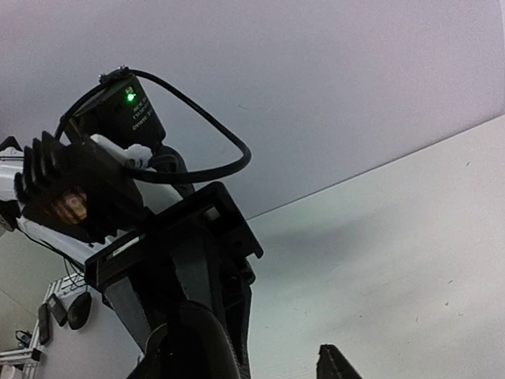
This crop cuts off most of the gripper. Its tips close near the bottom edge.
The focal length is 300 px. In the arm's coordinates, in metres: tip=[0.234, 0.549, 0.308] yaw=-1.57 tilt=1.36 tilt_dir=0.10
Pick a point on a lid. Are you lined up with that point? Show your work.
Lid: at (189, 372)
Spot straight below the gripper: (242, 365)
Error right in the image ~ -0.011 m
Error up in the image ~ -0.007 m
Image right, in the arm's axes = (cos(yaw), sin(yaw)) = (cos(-1.57), sin(-1.57)) = (0.001, -1.000)
Image up, in the arm's axes = (-sin(yaw), cos(yaw)) = (1.000, 0.001)
Move = error right * image right + error up * image up = -0.011 * (0.001, -1.000) + (-0.007) * (1.000, 0.001) = (-0.007, 0.011) m
Target = tip + move = (0.234, 0.549) + (-0.007, 0.011) = (0.227, 0.560) m
Distance to move = sqrt((-0.007)**2 + 0.011**2) = 0.013 m
Lined up (within 0.02 m)? 0.013 < 0.02, so yes
